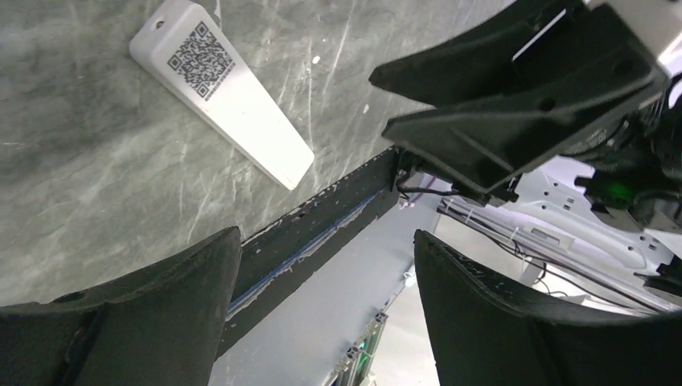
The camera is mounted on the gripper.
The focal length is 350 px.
lateral correction for the QR-code label at (x=202, y=62): left
the QR-code label at (x=202, y=62) forward offset from the jaw tips along the gripper's pointing direction (m): 0.070
TCP to the white remote control at (x=181, y=47) along tool axis (m): 0.065
the white remote control at (x=181, y=47) lateral offset relative to the gripper (m; positive means left): 0.064
